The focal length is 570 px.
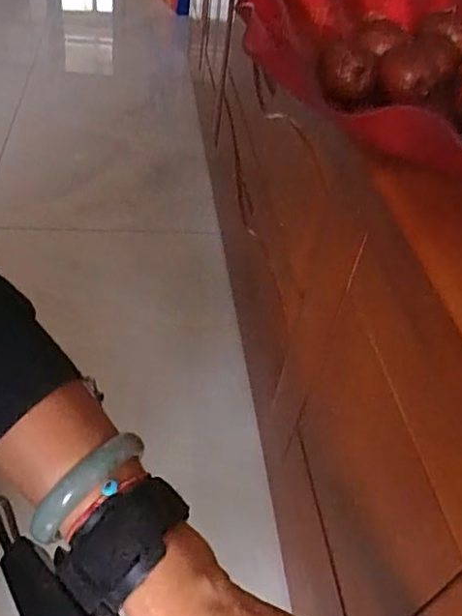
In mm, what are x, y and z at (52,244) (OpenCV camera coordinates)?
(-285, -102, 890)

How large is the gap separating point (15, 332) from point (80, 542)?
116 millimetres

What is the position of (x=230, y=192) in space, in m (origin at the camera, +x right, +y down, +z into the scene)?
(-0.002, -0.196, 0.951)

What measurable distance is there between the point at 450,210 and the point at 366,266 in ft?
0.264

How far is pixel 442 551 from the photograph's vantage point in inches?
10.94

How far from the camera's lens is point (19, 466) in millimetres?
270

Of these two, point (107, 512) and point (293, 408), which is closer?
point (107, 512)

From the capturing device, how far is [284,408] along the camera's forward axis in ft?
1.752

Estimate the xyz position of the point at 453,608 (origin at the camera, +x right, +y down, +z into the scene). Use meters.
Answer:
(0.099, 0.134, 0.266)

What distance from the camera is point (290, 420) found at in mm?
516

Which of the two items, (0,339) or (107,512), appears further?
(0,339)

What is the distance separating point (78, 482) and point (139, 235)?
0.672m

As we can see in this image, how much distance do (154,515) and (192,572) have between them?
0.029 m

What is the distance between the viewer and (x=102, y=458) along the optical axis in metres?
0.263

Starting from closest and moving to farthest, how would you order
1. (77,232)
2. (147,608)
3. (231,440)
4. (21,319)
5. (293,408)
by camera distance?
(147,608), (21,319), (293,408), (231,440), (77,232)

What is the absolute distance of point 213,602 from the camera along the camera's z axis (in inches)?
9.93

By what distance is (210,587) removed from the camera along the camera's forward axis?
0.257 metres

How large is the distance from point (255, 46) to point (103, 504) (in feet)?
0.975

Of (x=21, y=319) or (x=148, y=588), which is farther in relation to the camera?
(x=21, y=319)

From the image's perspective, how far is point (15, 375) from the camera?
301 mm

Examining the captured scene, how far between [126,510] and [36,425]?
58 mm

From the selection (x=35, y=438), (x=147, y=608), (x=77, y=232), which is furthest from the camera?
(x=77, y=232)

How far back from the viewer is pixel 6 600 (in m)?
0.500
